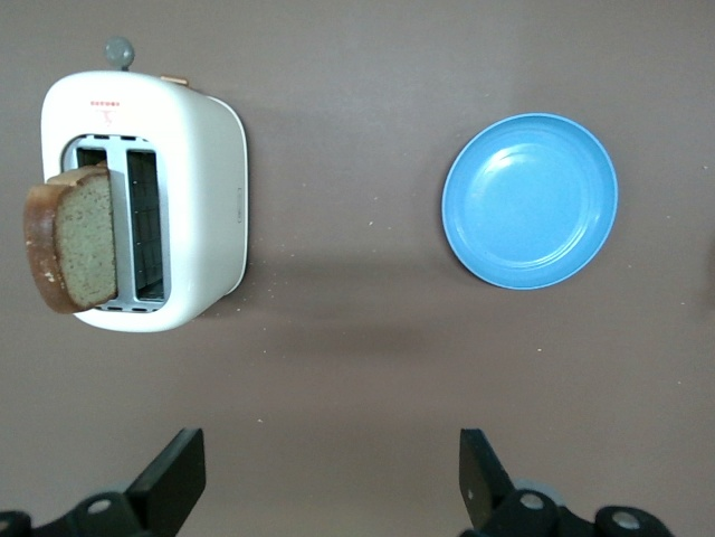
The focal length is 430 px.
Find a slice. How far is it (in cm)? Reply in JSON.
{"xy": [68, 209], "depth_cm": 30.8}
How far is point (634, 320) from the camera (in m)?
0.544
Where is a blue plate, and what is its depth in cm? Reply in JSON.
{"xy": [530, 200], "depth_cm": 50.6}
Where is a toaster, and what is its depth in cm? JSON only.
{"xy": [170, 142], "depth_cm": 35.1}
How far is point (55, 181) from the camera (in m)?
0.312
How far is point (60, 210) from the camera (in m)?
0.300
